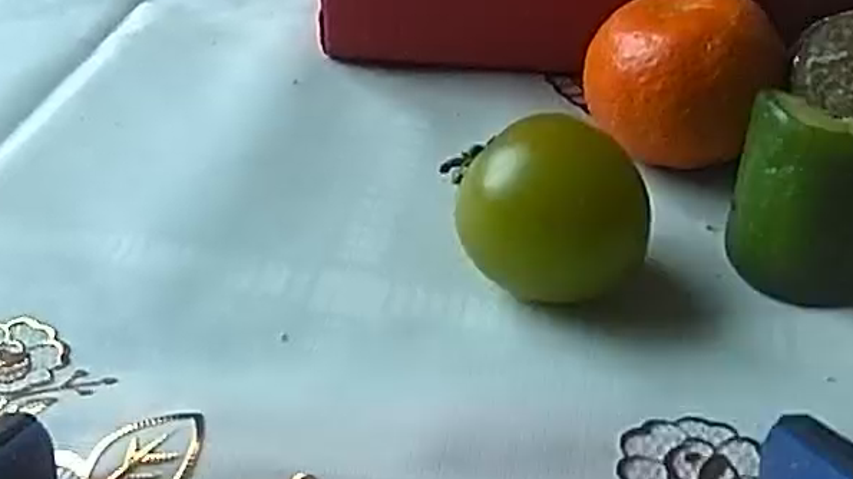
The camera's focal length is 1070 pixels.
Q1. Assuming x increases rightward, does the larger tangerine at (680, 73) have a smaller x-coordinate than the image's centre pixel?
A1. No

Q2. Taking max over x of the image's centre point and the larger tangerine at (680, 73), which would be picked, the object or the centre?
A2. The object

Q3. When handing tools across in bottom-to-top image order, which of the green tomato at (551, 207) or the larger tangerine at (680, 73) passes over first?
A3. The green tomato

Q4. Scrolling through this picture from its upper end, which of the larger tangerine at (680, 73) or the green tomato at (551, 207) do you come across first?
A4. The larger tangerine

